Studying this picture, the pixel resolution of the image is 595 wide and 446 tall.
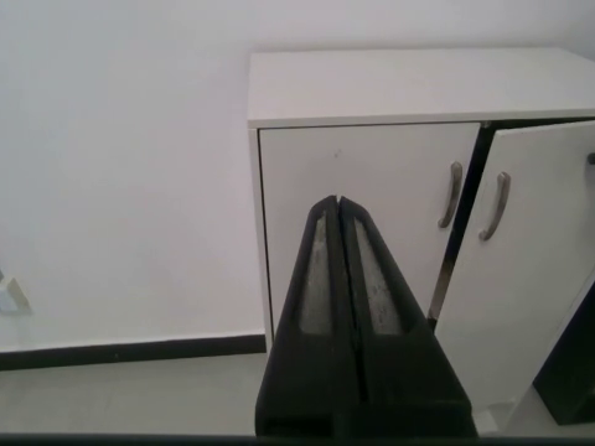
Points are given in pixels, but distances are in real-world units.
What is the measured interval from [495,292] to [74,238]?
710 mm

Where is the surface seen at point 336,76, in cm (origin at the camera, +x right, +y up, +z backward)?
(4.6, 17.3, -48.3)

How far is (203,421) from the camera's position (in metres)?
0.864

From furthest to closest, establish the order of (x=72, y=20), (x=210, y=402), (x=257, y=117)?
(x=210, y=402) > (x=72, y=20) > (x=257, y=117)

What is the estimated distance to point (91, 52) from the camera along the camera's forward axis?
1.880 feet

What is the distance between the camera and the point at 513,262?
0.526 metres

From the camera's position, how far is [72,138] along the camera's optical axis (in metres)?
0.640

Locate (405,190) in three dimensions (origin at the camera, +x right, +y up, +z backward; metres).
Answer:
(0.118, 0.036, -0.443)

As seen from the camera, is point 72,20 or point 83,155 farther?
point 83,155

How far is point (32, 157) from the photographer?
65.4 centimetres

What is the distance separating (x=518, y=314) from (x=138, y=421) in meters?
0.774

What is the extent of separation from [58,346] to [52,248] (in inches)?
11.45

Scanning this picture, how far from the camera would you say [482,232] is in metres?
0.488

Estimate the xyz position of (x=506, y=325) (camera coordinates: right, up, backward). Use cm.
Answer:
(31.6, -15.5, -60.9)

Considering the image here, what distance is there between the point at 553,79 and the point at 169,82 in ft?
1.671

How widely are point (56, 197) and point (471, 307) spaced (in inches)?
27.09

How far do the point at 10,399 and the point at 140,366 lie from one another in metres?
0.277

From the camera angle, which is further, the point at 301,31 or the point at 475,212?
the point at 301,31

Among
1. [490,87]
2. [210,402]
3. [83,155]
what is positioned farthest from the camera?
[210,402]

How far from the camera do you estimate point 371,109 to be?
1.297 ft

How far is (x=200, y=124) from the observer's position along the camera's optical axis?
644 millimetres

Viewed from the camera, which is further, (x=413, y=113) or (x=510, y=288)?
(x=510, y=288)

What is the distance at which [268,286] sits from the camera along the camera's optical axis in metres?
0.498
